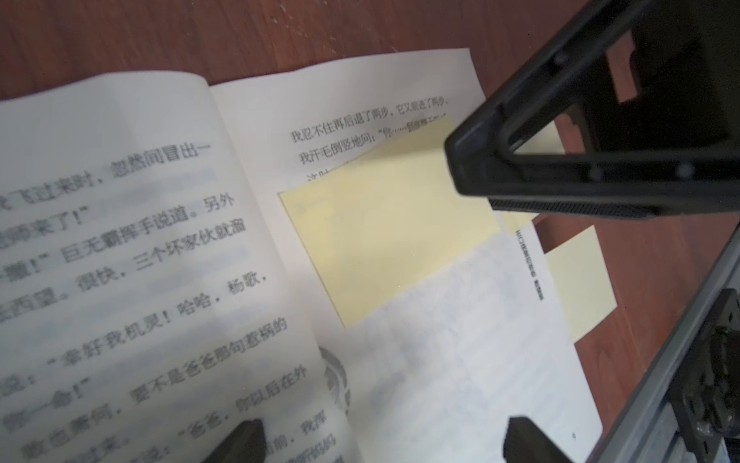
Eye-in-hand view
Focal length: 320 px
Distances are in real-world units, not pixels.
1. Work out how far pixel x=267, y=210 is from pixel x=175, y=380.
5.9 cm
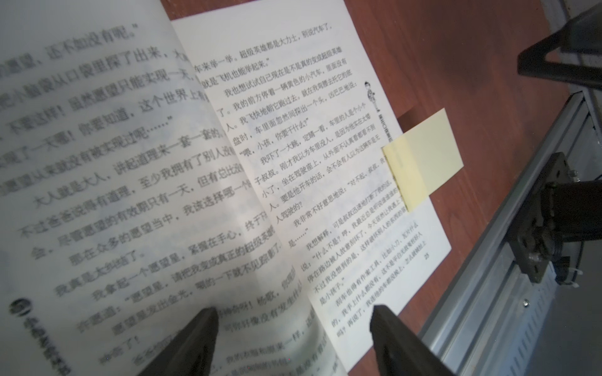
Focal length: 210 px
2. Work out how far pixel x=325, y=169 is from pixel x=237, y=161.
5.9 cm
